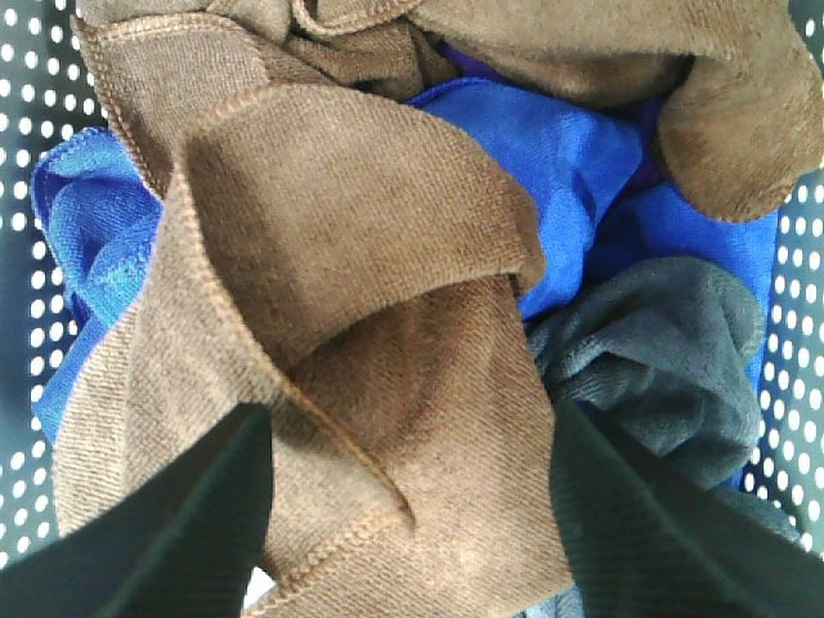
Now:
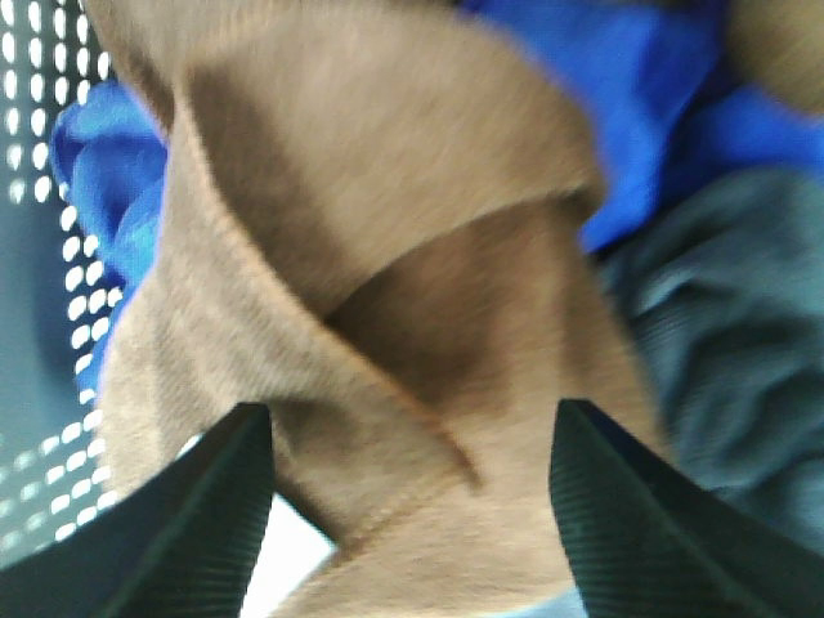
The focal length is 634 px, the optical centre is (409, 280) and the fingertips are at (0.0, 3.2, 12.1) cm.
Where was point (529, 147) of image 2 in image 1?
[480, 231]
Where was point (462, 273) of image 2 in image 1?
[412, 337]
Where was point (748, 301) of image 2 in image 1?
[658, 374]
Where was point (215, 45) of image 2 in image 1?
[211, 118]
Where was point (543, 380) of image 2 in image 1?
[477, 435]
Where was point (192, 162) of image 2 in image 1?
[184, 226]
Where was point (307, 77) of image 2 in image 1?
[290, 155]
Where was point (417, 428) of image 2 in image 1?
[364, 473]
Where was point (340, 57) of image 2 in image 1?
[321, 141]
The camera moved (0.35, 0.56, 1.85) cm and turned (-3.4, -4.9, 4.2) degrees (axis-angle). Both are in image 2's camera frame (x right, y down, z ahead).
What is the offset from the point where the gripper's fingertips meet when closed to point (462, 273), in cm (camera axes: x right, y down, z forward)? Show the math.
Same point in image 1: (412, 337)
Lens distortion: small
With the camera's turn undone = (412, 337) rotated by (3.4, 4.9, -4.2) degrees = (469, 297)
Disparity in y = 297 - 273 = 24 px
Pixels from centre = 297 - 280 = 17 px
Depth = (focal length · move down - pixels from centre · move ahead) / disparity = (634 · 0.56 - 17 · 1.85) / 24 = (355.04 - 31.45) / 24 = 323.59 / 24 = 13.5 cm
Right of the camera = (x - centre x) · depth / focal length = (462 - 409) · 13.5 / 634 = 1.1 cm
Down from the camera = (y - centre y) · depth / focal length = (273 - 280) · 13.5 / 634 = -0.1 cm
Offset = (right, down, depth) - fingertips = (1.1, -0.1, 13.5) - (0.0, 3.2, 12.1) = (1.1, -3.3, 1.4) cm
Between the fingers? no
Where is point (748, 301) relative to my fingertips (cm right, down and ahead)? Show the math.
Same point in image 1: (658, 374)
Lens distortion: small
With the camera's turn undone = (658, 374) rotated by (3.4, 4.9, -4.2) degrees = (726, 318)
Disparity in x = 726 - 748 = -22 px
Pixels from centre = 726 - 409 = 317 px
Depth = (focal length · move right - pixels from centre · move ahead) / disparity = (634 · 0.35 - 317 · 1.85) / (-22) = (221.9 - 586.45) / (-22) = -364.55 / (-22) = 16.6 cm
Right of the camera = (x - centre x) · depth / focal length = (748 - 409) · 16.6 / 634 = 8.9 cm
Down from the camera = (y - centre y) · depth / focal length = (301 - 280) · 16.6 / 634 = 0.5 cm
Offset = (right, down, depth) - fingertips = (8.9, 0.5, 16.6) - (0.0, 3.2, 12.1) = (8.9, -2.7, 4.5) cm
Between the fingers? no
